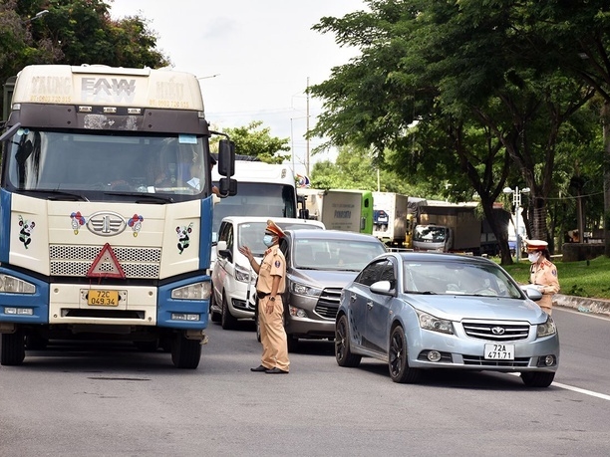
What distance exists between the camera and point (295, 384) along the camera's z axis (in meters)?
13.8

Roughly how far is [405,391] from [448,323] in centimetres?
88

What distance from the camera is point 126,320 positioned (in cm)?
1419

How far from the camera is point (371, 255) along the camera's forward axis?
19.6 metres

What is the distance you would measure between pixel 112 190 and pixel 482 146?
152ft

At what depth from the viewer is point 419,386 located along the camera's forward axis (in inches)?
544

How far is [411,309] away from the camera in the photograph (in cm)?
1385

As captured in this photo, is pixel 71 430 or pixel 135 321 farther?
pixel 135 321

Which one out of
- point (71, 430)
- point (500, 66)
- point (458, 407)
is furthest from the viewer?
point (500, 66)

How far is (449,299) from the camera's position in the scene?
14.1m

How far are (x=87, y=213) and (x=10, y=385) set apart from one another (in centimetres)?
223

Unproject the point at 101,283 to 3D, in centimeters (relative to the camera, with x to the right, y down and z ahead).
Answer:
(-229, 61, 1417)

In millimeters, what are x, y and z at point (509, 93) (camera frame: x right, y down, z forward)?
(7239, -4791, 44734)

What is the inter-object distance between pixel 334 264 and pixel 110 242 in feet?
19.2

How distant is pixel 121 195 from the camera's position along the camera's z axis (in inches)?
561

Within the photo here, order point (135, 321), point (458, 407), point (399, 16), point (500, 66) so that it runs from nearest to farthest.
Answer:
point (458, 407) → point (135, 321) → point (500, 66) → point (399, 16)

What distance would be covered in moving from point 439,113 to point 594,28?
15.7 meters

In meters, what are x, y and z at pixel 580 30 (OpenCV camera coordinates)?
(6.24, -4.49, 28.68)

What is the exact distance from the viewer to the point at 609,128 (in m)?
40.7

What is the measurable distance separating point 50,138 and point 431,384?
5124 millimetres

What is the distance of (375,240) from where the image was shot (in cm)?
1998

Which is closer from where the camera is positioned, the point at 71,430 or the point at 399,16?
the point at 71,430
